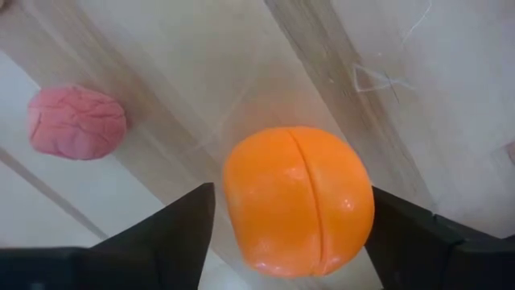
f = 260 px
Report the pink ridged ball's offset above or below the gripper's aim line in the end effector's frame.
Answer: Aligning the fingers with the pink ridged ball, as seen in the wrist camera, takes a vertical move of 3.2 centimeters up.
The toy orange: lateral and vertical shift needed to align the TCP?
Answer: The alignment correction needed for the toy orange in the tool frame is 0.1 centimeters to the right and 1.9 centimeters up.
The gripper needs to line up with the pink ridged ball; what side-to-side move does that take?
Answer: Compared with the fingertips, the pink ridged ball sits off to the side by 7.3 centimeters to the left.
